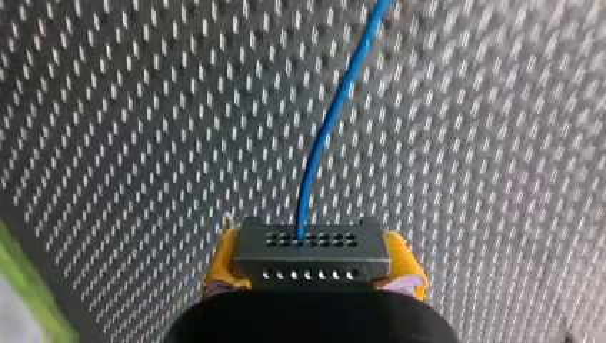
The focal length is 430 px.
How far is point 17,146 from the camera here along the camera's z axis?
1.153 ft

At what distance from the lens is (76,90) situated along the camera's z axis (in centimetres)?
31.3

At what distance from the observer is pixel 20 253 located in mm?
439

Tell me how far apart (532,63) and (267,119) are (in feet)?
0.57

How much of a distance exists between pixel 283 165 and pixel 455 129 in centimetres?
12.8

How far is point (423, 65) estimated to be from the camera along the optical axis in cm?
27.5

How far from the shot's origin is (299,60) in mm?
282

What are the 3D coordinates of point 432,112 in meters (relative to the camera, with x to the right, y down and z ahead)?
(0.087, -0.049, 0.294)

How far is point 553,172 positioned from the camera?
31.3 centimetres

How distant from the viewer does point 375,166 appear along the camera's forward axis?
0.33m

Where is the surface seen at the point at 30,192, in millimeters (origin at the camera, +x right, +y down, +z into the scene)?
(-242, 8, 382)

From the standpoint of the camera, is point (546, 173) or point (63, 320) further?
point (63, 320)

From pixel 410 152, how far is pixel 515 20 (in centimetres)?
10.6

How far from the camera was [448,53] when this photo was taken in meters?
0.27

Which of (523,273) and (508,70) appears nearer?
(508,70)

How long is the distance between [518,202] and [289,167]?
7.04 inches

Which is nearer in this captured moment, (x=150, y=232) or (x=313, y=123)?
(x=313, y=123)

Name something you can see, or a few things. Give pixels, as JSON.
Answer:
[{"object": "blue cable", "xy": [336, 107]}, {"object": "black connector", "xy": [310, 259]}]
